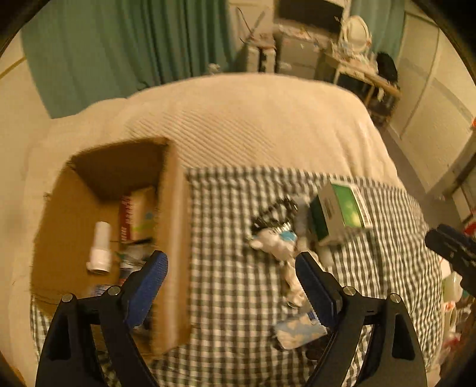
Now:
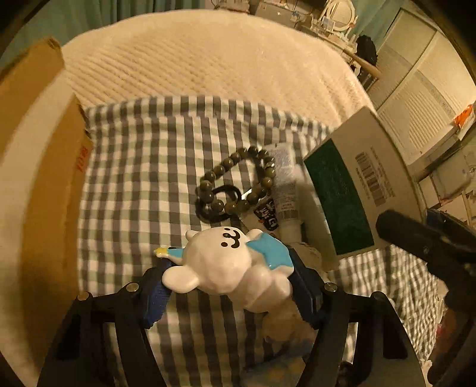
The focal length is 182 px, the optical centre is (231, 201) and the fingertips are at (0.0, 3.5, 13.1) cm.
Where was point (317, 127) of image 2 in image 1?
[326, 179]
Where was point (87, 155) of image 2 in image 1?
[187, 200]
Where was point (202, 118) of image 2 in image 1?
[255, 181]
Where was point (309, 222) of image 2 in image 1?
[316, 239]
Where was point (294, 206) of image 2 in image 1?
[307, 230]
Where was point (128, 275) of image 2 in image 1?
[219, 266]
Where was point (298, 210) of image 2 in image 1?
[309, 232]
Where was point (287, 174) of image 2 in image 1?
[304, 212]
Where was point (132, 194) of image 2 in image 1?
[218, 224]
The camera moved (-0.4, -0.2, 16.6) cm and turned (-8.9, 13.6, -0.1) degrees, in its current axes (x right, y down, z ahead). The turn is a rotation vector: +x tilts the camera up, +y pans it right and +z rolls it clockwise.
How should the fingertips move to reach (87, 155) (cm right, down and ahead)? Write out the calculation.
Match in image 1: (187, 200)
Lens distortion: too large to triangulate
Depth by eye ≈ 15.7 cm
Right of the camera ≈ -16.7 cm
Down from the camera ≈ -5.3 cm
Offset = (right, down, depth) − fingertips = (-16.7, -5.3, 15.7) − (0.0, 3.5, 13.1) = (-16.7, -8.8, 2.6) cm
Would closing now pinch that exact spot? no
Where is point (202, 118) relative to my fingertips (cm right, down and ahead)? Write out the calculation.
Match in image 1: (255, 181)
Lens distortion: too large to triangulate
Depth by eye ≈ 20.0 cm
Right of the camera ≈ -3.5 cm
Down from the camera ≈ -9.9 cm
Offset = (right, down, depth) − fingertips = (-3.5, -9.9, 20.0) − (0.0, 3.5, 13.1) = (-3.5, -13.4, 6.9) cm
Would closing now pinch that exact spot? no
